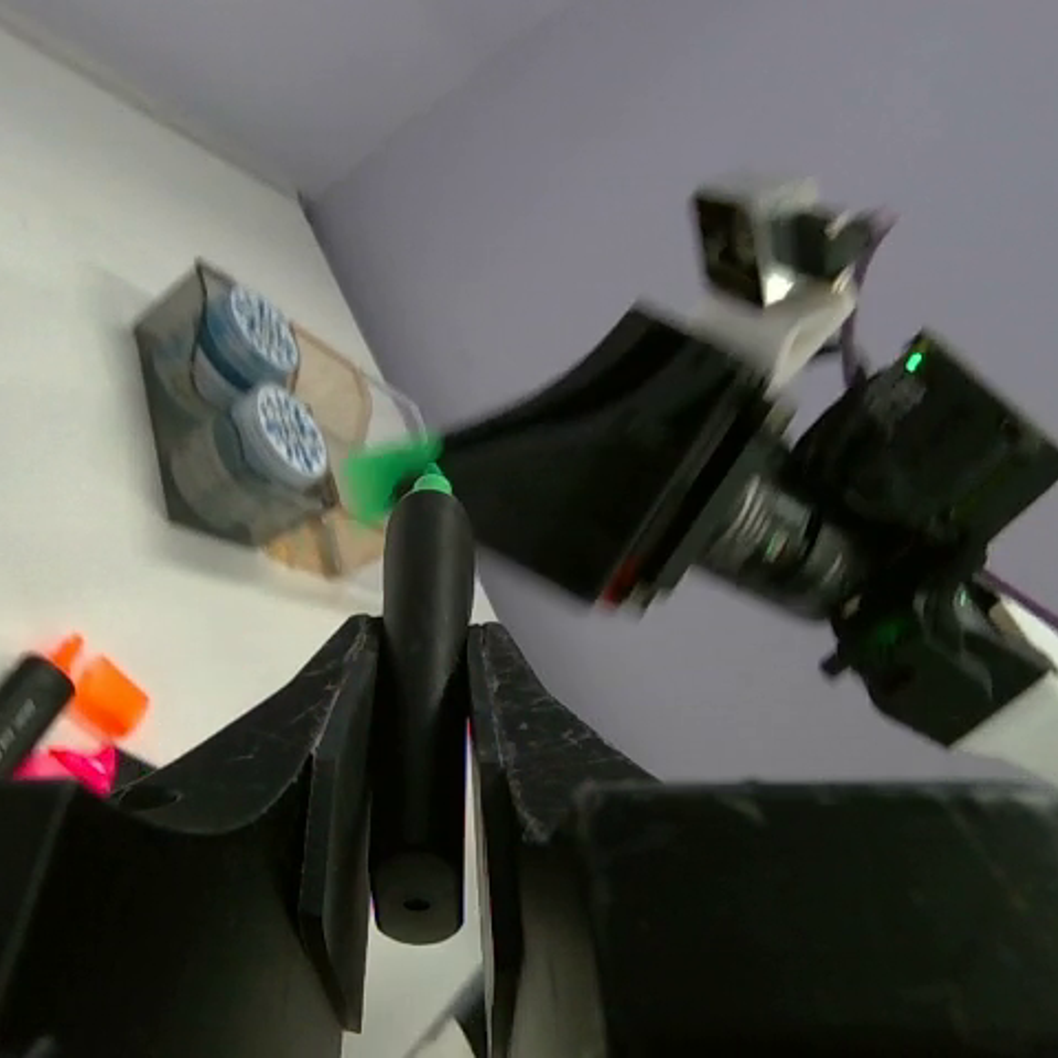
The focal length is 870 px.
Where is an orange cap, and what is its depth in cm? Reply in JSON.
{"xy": [109, 699], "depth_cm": 37.8}
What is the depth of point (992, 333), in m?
0.696
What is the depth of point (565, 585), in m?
0.299
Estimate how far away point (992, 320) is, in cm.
69.6
